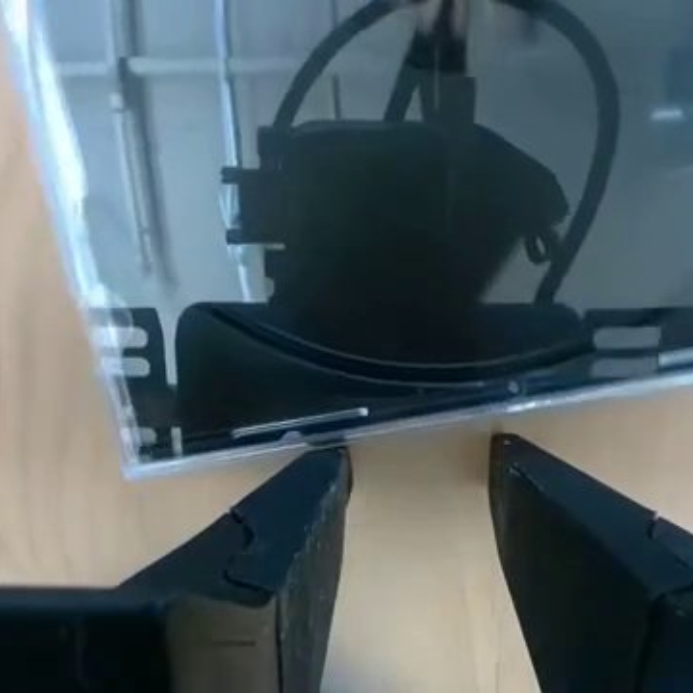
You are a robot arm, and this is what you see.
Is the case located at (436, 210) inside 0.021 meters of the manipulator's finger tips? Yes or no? No
